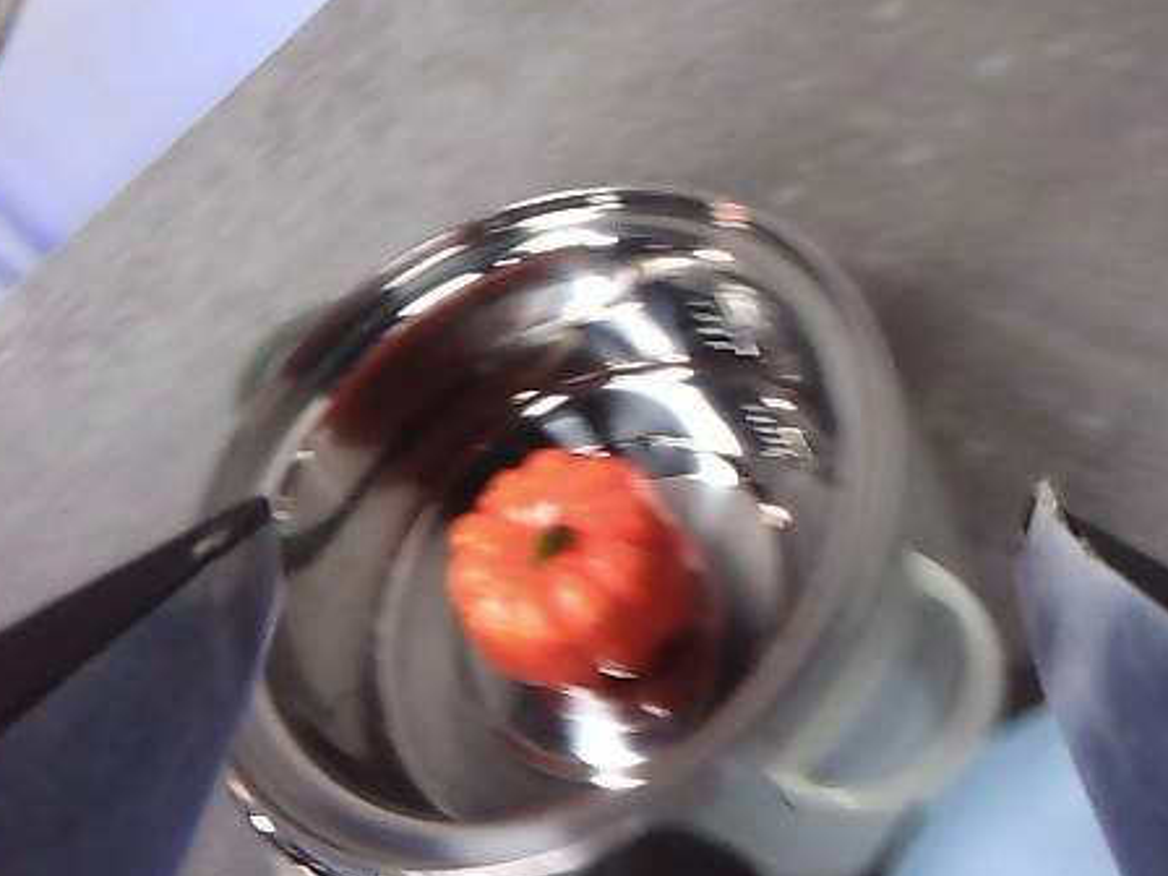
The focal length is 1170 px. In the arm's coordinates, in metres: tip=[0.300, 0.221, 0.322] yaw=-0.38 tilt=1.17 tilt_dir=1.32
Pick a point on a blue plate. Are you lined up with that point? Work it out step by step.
Blue plate: pixel (958, 866)
Where the gripper would land if lowered vertically: below the picture
Error right in the picture ~ 0.017 m
Error up in the picture ~ 0.060 m
Picture right, in the arm's axes = (cos(yaw), sin(yaw)) = (cos(-0.38), sin(-0.38)) = (0.929, -0.371)
Picture up, in the arm's axes = (-sin(yaw), cos(yaw)) = (0.371, 0.929)
Move = error right * picture right + error up * picture up = 0.017 * (0.929, -0.371) + 0.060 * (0.371, 0.929) = (0.038, 0.049) m
New position = tip + move = (0.300, 0.221) + (0.038, 0.049) = (0.338, 0.270) m
Distance to move = sqrt(0.038**2 + 0.049**2) = 0.062 m
Lined up (within 0.02 m)? 0.062 >= 0.02, so no
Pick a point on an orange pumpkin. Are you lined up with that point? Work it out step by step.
Orange pumpkin: pixel (559, 569)
Where the gripper would land if lowered vertically: below the picture
Error right in the picture ~ -0.087 m
Error up in the picture ~ 0.126 m
Picture right, in the arm's axes = (cos(yaw), sin(yaw)) = (cos(-0.38), sin(-0.38)) = (0.929, -0.371)
Picture up, in the arm's axes = (-sin(yaw), cos(yaw)) = (0.371, 0.929)
Move = error right * picture right + error up * picture up = -0.087 * (0.929, -0.371) + 0.126 * (0.371, 0.929) = (-0.034, 0.149) m
New position = tip + move = (0.300, 0.221) + (-0.034, 0.149) = (0.266, 0.370) m
Distance to move = sqrt((-0.034)**2 + 0.149**2) = 0.153 m
Lined up (within 0.02 m)? 0.153 >= 0.02, so no
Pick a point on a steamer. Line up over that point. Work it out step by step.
Steamer: pixel (840, 436)
Where the gripper would land if lowered vertically: below the picture
Error right in the picture ~ 0.008 m
Error up in the picture ~ 0.145 m
Picture right, in the arm's axes = (cos(yaw), sin(yaw)) = (cos(-0.38), sin(-0.38)) = (0.929, -0.371)
Picture up, in the arm's axes = (-sin(yaw), cos(yaw)) = (0.371, 0.929)
Move = error right * picture right + error up * picture up = 0.008 * (0.929, -0.371) + 0.145 * (0.371, 0.929) = (0.061, 0.132) m
New position = tip + move = (0.300, 0.221) + (0.061, 0.132) = (0.361, 0.353) m
Distance to move = sqrt(0.061**2 + 0.132**2) = 0.145 m
Lined up before the move (within 0.02 m)? 0.145 >= 0.02, so no
